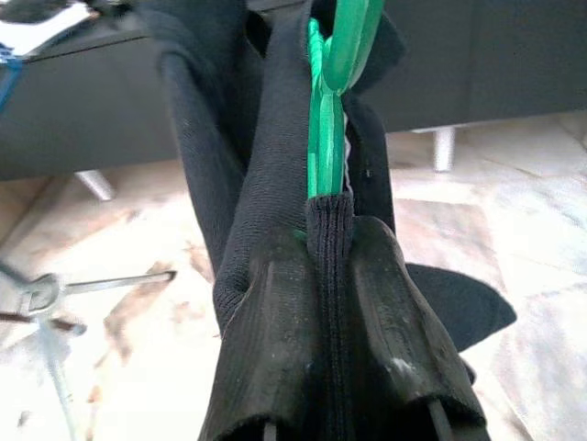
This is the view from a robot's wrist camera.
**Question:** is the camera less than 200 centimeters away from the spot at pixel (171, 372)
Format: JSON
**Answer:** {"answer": true}

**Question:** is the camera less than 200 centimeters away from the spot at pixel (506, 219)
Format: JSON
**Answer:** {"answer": true}

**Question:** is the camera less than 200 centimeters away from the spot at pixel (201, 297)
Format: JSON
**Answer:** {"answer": true}

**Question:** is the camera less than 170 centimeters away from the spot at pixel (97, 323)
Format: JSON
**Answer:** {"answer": true}

